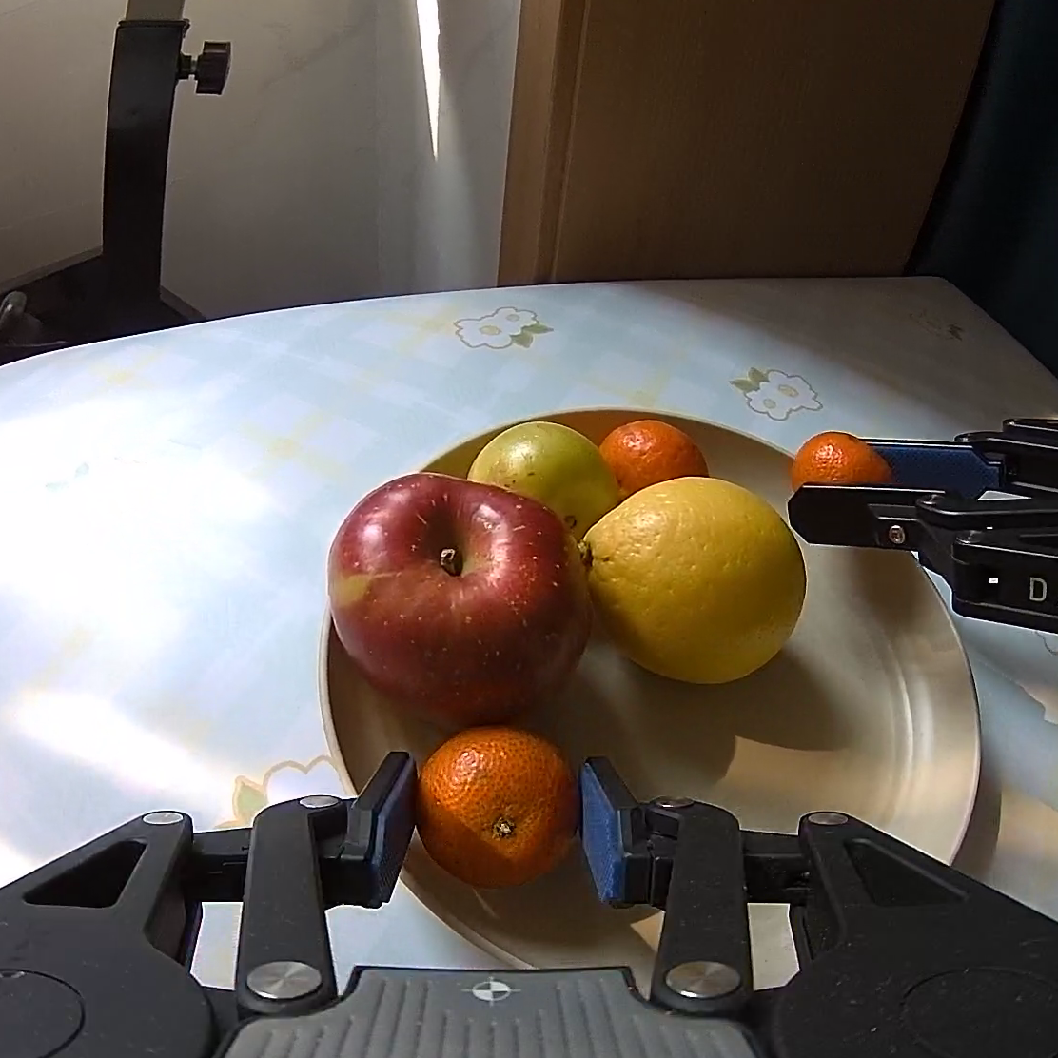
Q1. Determine the physical width of the red apple at (456, 587). Answer in cm. No need to be exact.
A1. Roughly 6 centimetres

Q2. What is the distance between the red apple at (456, 587) and the tangerine at (498, 797), measured point to point, in cm? No need to be exact.
A2. Roughly 5 centimetres

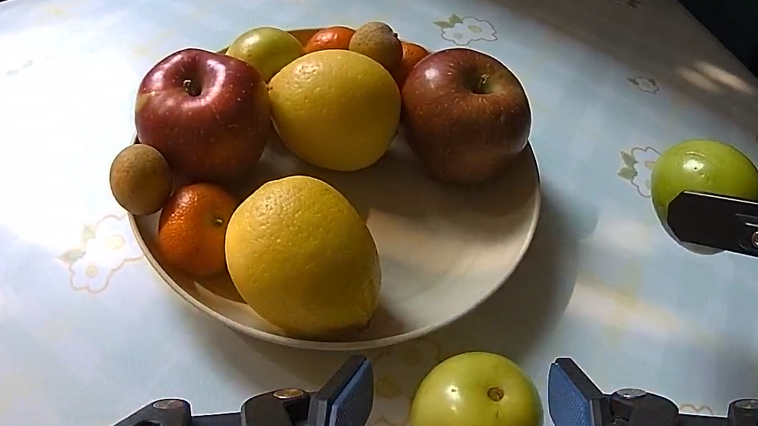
Q3. Determine the physical width of the big lemon at (299, 250). Answer in cm. No need to be exact.
A3. Roughly 5 centimetres

Q4. What is the distance between the small brown fruit at (140, 175) and the cream plate at (450, 244), measured point to point, in cm? No need to be exact.
A4. Roughly 14 centimetres

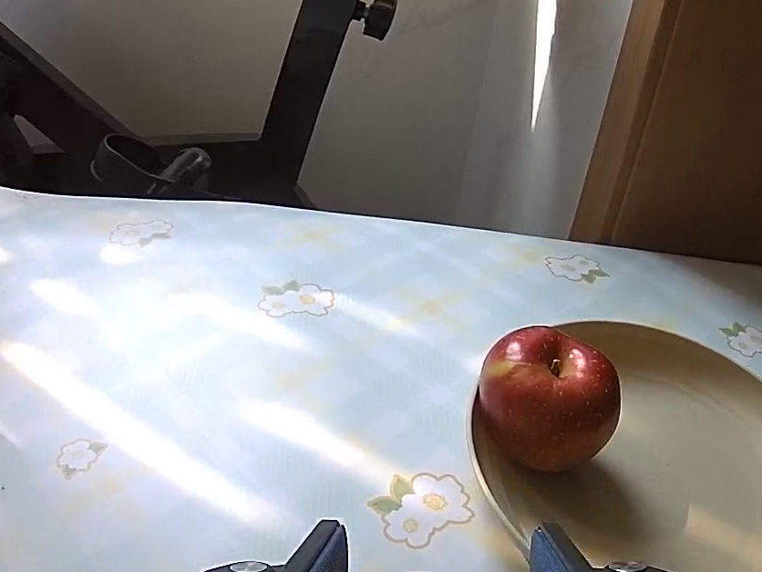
Q5. What is the distance between the plate at (713, 484) and the red apple at (546, 390), measured point to point, in cm? No need to be exact.
A5. Roughly 12 centimetres

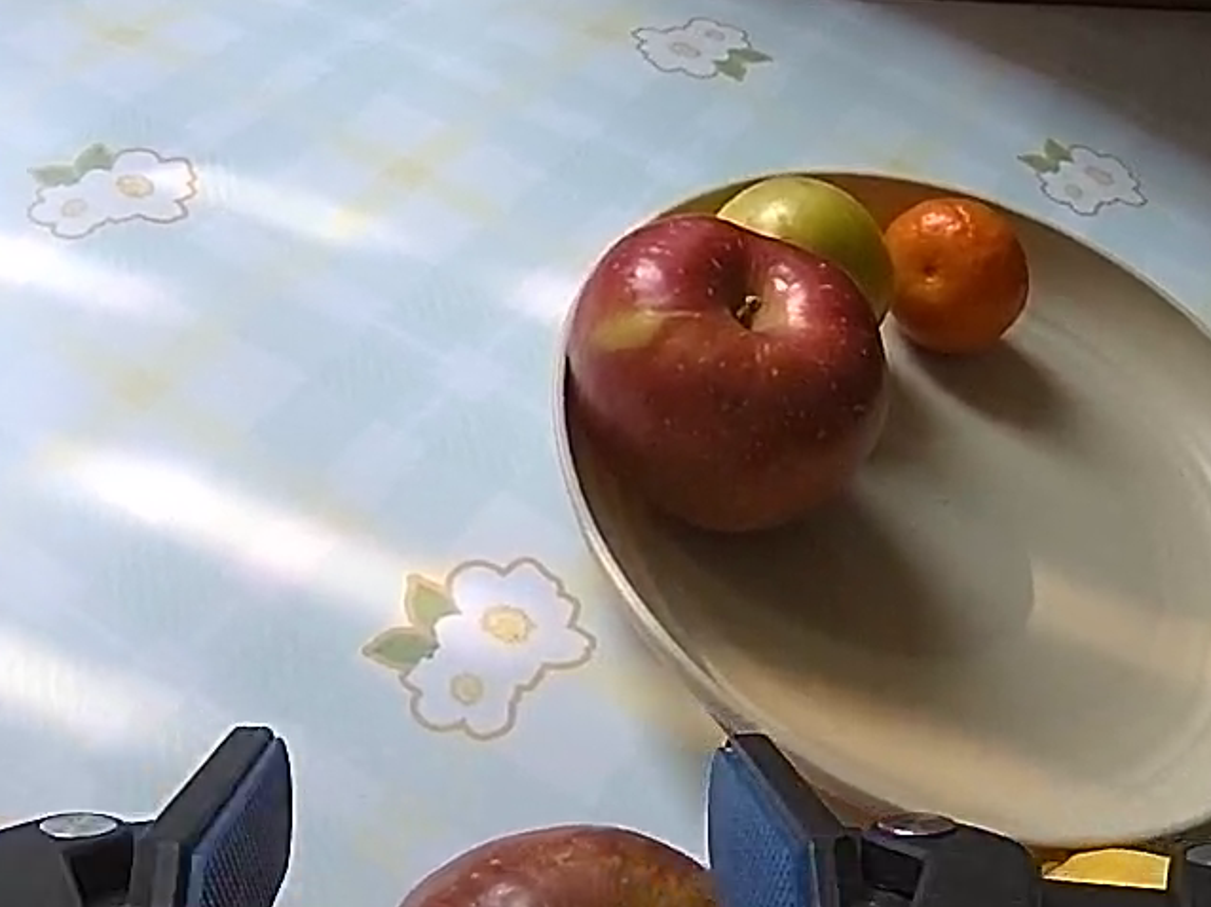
Q6. What is the distance between the green apple at (786, 207) and the red apple at (724, 353), measured point to point, in cm? No need to be exact.
A6. Roughly 7 centimetres

